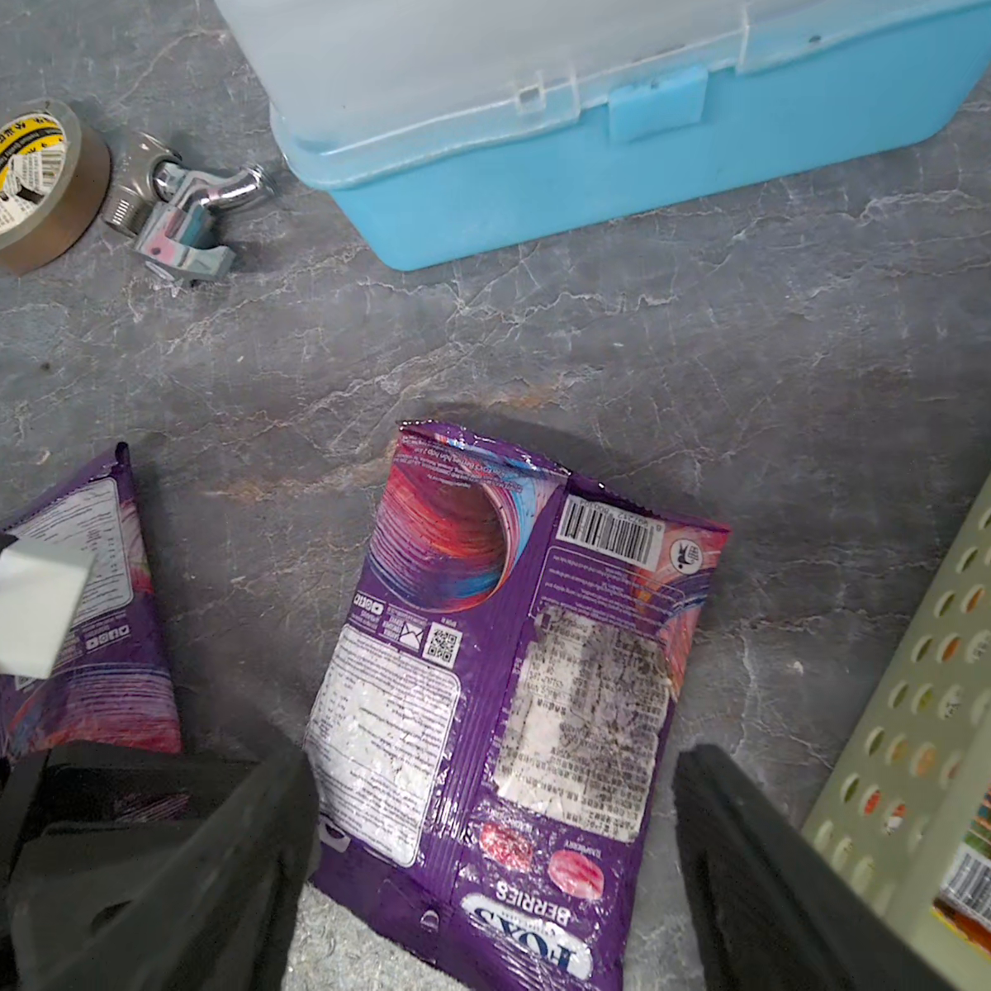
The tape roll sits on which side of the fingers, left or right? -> Left
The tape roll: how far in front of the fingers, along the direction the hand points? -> 31 cm
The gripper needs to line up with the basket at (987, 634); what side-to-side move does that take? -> 12 cm right
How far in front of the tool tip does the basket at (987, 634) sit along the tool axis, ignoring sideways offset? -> 4 cm
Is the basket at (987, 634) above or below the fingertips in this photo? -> Above
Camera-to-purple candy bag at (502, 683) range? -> 19 cm
